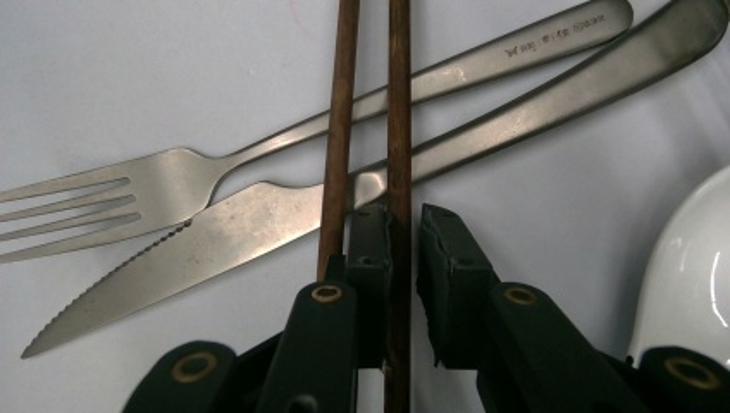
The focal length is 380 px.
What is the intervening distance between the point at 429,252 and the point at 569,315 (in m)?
0.06

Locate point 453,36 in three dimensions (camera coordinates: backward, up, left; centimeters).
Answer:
(-11.2, 5.1, -2.7)

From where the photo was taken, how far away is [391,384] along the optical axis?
0.283 ft

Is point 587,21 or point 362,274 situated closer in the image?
point 362,274

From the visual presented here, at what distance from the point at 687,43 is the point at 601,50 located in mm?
22

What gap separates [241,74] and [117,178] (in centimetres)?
5.0

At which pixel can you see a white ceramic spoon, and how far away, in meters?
[687,276], 0.100 meters

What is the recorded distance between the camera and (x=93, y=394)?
0.12 meters

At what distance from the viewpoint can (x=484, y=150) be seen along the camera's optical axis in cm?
10.6

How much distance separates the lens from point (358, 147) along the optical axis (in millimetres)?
114

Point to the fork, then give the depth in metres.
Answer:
(173, 184), 0.114 metres

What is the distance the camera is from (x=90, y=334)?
118 mm

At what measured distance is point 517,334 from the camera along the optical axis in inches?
2.25

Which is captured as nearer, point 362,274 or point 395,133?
point 362,274

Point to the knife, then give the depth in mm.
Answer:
[214,240], 113 mm

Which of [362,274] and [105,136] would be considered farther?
[105,136]

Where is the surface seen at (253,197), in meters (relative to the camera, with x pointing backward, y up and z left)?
(-0.112, 0.003, 0.033)

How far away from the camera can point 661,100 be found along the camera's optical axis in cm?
10.7

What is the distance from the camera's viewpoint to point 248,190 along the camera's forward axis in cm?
11.3

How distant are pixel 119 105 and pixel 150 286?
0.06 meters
